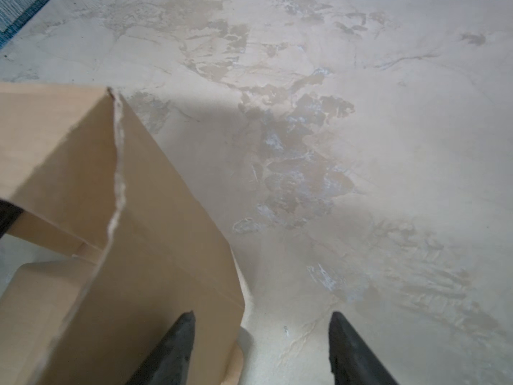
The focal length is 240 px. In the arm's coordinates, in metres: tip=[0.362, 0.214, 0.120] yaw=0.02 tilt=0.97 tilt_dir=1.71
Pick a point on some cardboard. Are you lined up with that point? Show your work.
Cardboard: at (54, 148)
Going straight down, the gripper lands at: (283, 329)
Error right in the image ≈ -0.053 m
Error up in the image ≈ 0.046 m
Image right, in the arm's axes = (cos(yaw), sin(yaw)) = (cos(0.02), sin(0.02)) = (1.000, 0.020)
Image up, in the arm's axes = (-sin(yaw), cos(yaw)) = (-0.020, 1.000)
Move = error right × image right + error up × image up = -0.053 × (1.000, 0.020) + 0.046 × (-0.020, 1.000) = (-0.054, 0.045) m
New position = tip + move = (0.362, 0.214) + (-0.054, 0.045) = (0.308, 0.259) m
Distance to move = √((-0.054)² + 0.045²) = 0.070 m
Lined up (within 0.02 m)? 0.070 ≥ 0.02, so no
